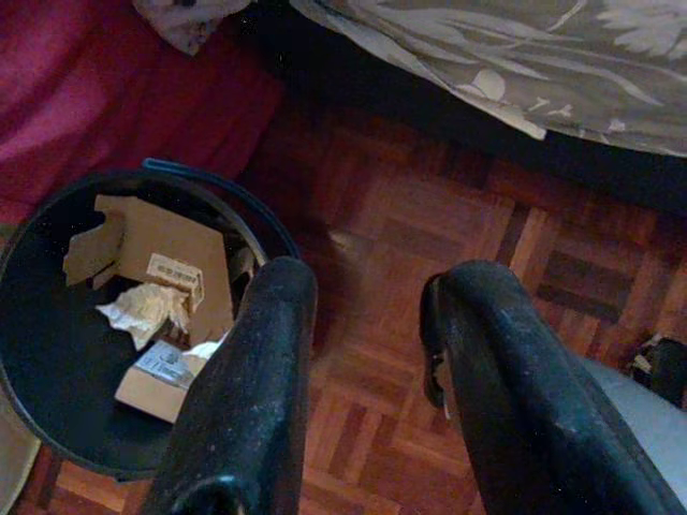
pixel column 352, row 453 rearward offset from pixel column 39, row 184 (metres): 0.32
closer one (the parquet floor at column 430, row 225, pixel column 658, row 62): pixel column 658, row 62
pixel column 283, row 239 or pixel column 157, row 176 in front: pixel column 157, row 176
